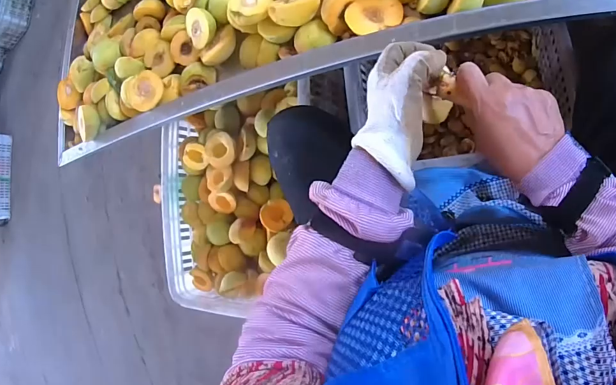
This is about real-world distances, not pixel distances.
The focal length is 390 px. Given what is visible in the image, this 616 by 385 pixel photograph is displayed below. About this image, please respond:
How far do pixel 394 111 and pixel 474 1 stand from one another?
0.612 ft

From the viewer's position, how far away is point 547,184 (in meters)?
0.265

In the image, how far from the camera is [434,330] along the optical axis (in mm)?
193

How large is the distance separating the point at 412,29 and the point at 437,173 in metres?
0.179

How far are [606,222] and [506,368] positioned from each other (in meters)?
0.171

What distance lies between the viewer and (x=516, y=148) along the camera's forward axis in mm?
277

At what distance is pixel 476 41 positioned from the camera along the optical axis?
0.753 m

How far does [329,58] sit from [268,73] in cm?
8.1

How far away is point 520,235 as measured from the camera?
32.9 centimetres

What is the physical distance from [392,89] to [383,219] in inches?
4.24

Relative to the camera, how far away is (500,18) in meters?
0.339

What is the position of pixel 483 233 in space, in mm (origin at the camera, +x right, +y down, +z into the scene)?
(170, 42, 353)

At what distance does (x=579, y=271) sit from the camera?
0.667 ft

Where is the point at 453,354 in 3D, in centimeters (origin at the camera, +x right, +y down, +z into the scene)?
(6.8, 8.0, 16.9)

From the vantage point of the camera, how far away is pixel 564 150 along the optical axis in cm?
26.6

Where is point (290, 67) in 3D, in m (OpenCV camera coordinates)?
(-0.024, -0.150, 0.459)

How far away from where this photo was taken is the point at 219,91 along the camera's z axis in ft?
1.671
